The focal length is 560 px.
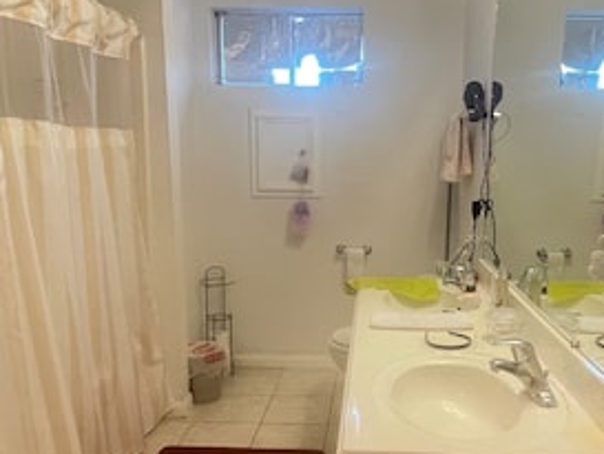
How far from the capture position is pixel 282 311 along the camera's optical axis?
3.38 m

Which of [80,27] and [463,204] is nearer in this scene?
[80,27]

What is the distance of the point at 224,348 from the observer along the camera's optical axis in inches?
126

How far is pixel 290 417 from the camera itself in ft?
9.29

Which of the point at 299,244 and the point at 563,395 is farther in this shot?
the point at 299,244

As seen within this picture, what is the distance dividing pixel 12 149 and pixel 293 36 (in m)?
1.88

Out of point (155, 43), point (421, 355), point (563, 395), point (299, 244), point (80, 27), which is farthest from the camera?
point (299, 244)

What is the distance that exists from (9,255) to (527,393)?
1.51 meters

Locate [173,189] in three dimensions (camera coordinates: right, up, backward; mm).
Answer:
(-599, 170, -2773)

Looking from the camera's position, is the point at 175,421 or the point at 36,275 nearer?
the point at 36,275

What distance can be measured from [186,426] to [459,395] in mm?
1700

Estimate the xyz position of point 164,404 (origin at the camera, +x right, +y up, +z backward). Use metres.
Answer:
(-0.67, -0.89, -2.80)

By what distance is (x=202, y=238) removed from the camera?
3.39 m

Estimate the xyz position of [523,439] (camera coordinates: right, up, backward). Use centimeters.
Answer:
(46, -44, -107)

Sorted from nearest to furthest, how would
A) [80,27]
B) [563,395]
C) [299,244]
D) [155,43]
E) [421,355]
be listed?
[563,395]
[421,355]
[80,27]
[155,43]
[299,244]

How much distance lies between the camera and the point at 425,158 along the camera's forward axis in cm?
312

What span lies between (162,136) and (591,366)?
7.03ft

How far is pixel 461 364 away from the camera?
1.52m

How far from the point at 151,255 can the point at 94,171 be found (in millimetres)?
667

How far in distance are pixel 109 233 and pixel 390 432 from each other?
156 cm

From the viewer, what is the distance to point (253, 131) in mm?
3233

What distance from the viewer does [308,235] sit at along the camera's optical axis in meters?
3.29

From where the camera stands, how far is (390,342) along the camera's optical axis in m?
1.70
